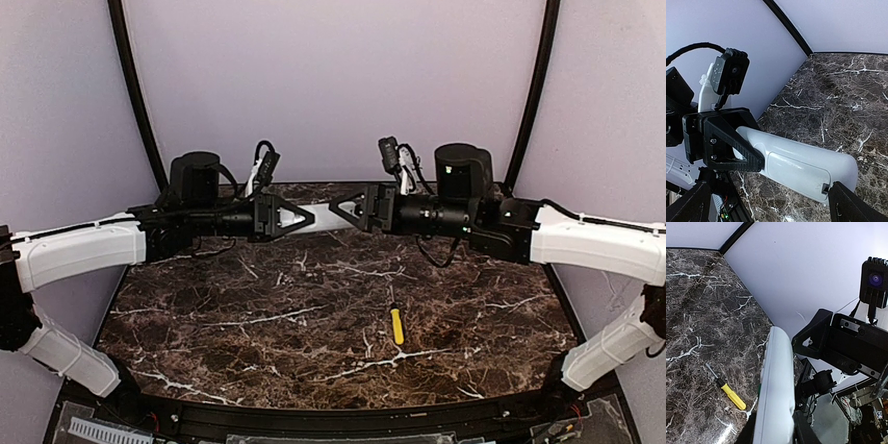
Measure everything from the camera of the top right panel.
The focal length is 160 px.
What's the tool-frame vertical offset between the gripper's line and the remote control at (811, 169)?
0.3 centimetres up.
The remote control at (811, 169) is to the right of the end effector, true? (Y/N)
Y.
Determine the axial distance between the fingertips and the remote control at (811, 169).
1.7 centimetres.
